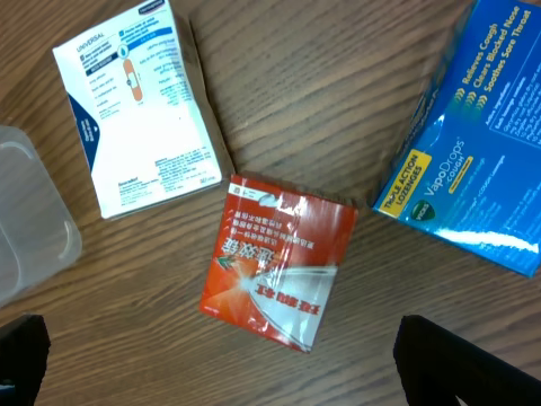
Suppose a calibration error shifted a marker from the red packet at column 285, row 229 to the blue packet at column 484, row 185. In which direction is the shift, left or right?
Right.
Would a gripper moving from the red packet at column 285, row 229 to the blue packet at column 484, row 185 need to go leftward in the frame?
No.
